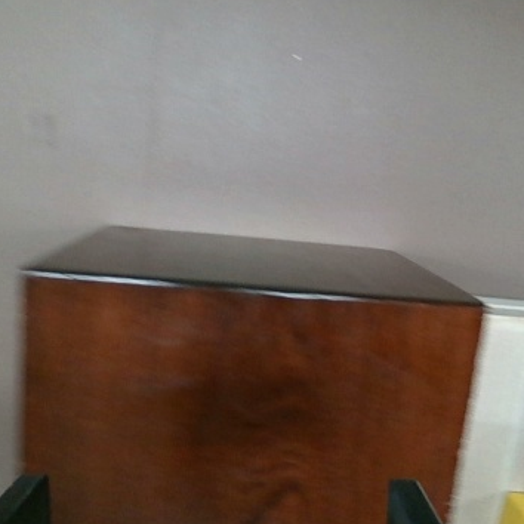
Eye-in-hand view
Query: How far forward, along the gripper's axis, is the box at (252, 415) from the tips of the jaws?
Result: 15.7 cm
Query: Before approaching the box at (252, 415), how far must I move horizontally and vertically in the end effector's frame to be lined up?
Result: right by 0.8 cm, down by 3.1 cm
